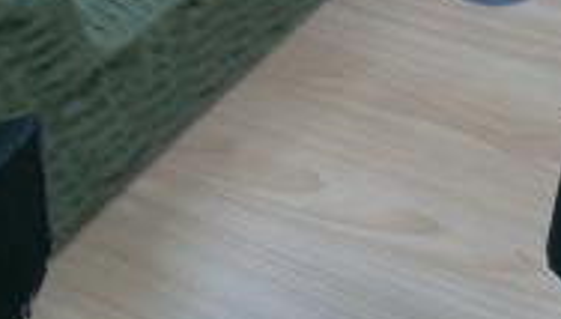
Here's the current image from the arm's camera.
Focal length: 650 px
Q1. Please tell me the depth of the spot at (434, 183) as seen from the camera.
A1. approx. 26.8 centimetres

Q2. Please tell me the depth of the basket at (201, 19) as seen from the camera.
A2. approx. 25.7 centimetres

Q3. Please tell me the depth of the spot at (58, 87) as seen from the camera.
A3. approx. 20.9 centimetres

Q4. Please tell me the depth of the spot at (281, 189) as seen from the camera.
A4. approx. 26.7 centimetres

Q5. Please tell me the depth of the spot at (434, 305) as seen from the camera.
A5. approx. 23.4 centimetres

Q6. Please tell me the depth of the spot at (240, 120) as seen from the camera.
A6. approx. 29.0 centimetres

